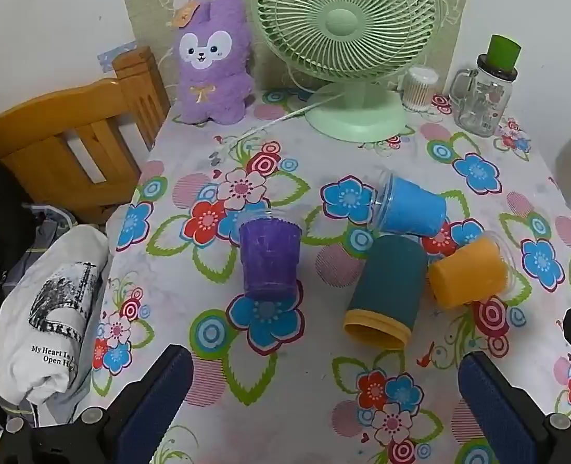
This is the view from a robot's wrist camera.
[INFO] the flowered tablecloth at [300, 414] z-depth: 27 cm
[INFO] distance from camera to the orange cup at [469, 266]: 28 cm
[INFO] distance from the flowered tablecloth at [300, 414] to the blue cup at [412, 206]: 25 cm
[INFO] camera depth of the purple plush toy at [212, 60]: 45 cm
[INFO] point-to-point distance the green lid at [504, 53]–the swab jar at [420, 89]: 17 cm
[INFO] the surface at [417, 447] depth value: 24 cm
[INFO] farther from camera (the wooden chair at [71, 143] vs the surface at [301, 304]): the wooden chair at [71, 143]
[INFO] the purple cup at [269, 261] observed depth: 31 cm
